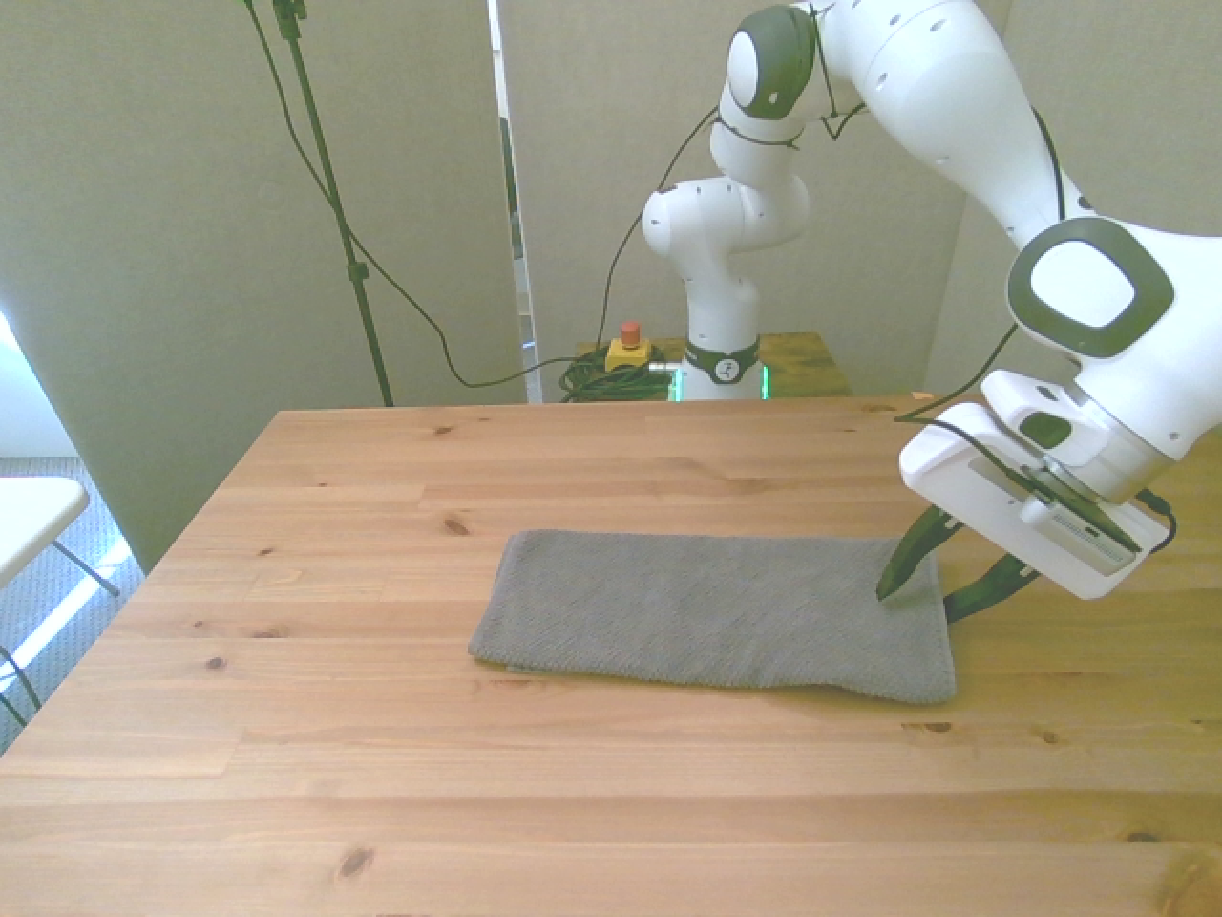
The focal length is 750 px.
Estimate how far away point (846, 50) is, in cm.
68.0
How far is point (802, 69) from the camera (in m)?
0.713
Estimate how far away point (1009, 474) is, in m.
0.546
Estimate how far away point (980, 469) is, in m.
0.544
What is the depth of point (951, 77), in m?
0.598
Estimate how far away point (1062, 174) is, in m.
0.636
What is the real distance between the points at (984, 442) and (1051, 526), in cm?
9.4
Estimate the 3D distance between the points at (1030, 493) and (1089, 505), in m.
0.038
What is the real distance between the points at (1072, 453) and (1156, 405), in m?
0.056
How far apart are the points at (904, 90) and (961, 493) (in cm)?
33.8
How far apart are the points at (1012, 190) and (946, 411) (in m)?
0.244
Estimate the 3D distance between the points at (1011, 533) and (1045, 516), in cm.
2.7
